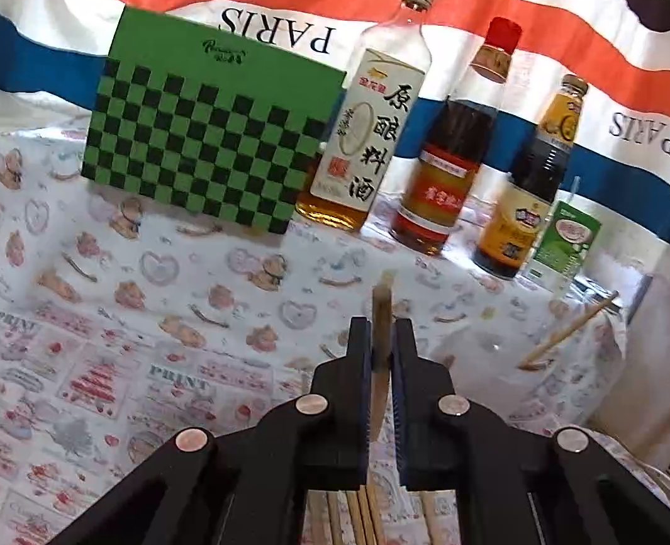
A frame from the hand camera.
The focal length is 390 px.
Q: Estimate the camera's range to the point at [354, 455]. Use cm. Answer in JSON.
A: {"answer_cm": 6.8}
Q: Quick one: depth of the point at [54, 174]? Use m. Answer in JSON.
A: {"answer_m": 0.257}
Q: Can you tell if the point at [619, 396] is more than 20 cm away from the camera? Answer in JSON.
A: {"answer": true}
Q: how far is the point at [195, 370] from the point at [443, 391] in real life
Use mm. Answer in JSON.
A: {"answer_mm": 293}
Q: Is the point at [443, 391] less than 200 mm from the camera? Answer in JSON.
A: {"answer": true}
